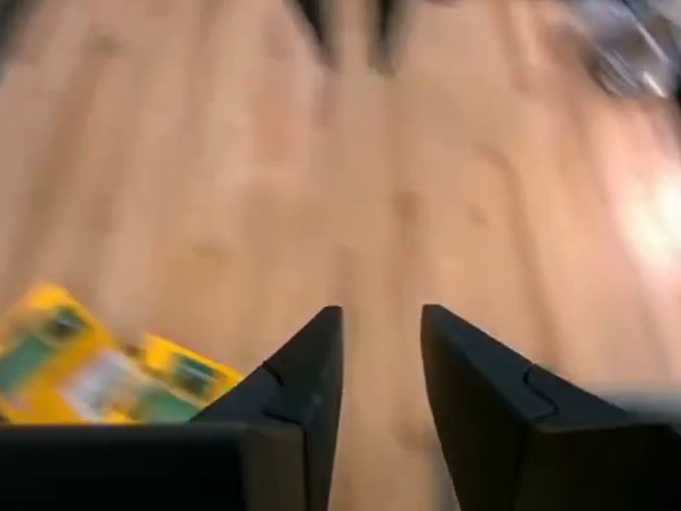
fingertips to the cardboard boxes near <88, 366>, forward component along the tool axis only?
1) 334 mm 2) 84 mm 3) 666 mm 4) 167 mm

4

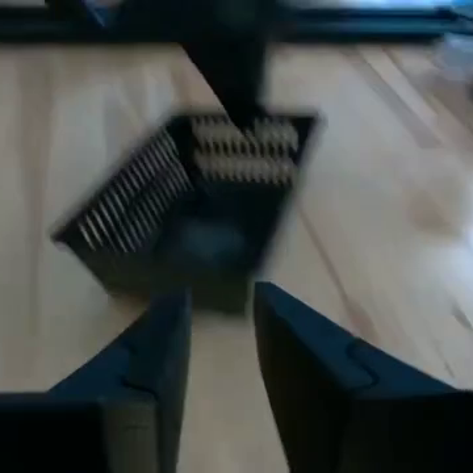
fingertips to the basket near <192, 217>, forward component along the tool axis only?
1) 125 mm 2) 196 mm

2

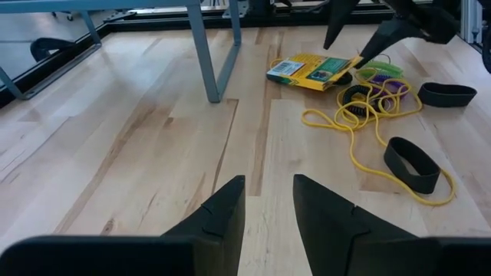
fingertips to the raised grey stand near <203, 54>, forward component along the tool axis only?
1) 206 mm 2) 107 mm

1

